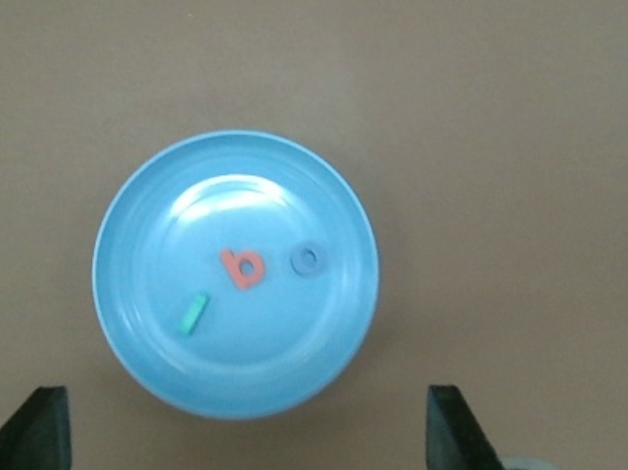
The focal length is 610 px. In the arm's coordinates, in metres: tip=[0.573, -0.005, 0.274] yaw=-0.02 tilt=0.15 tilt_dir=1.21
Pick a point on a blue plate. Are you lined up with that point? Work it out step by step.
Blue plate: pixel (237, 263)
Spot straight below the gripper: (256, 278)
Error right in the picture ≈ -0.013 m
Error up in the picture ≈ 0.011 m
Picture right, in the arm's axes = (cos(yaw), sin(yaw)) = (cos(-0.02), sin(-0.02)) = (1.000, -0.020)
Picture up, in the arm's axes = (-sin(yaw), cos(yaw)) = (0.020, 1.000)
Move = error right × picture right + error up × picture up = -0.013 × (1.000, -0.020) + 0.011 × (0.020, 1.000) = (-0.013, 0.011) m
New position = tip + move = (0.573, -0.005) + (-0.013, 0.011) = (0.560, 0.006) m
Distance to move = √((-0.013)² + 0.011²) = 0.017 m
Lined up (within 0.02 m)? 0.017 < 0.02, so yes
